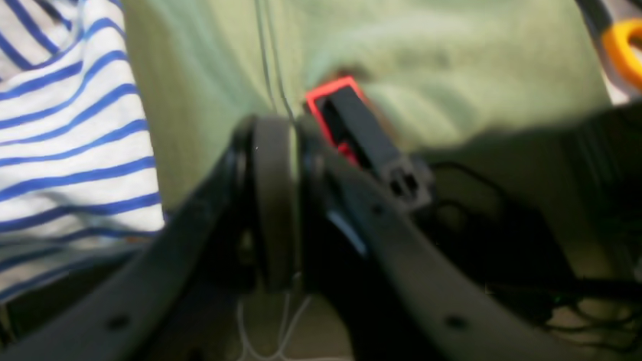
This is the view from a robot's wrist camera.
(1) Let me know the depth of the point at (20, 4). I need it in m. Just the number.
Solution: 0.226
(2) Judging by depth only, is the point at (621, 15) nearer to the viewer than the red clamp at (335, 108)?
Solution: no
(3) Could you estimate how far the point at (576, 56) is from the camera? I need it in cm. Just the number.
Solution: 24.7
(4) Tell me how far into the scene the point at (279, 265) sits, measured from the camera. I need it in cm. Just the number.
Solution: 10.1
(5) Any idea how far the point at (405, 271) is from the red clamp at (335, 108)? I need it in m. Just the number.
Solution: 0.150
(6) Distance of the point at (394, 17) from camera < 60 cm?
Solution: yes
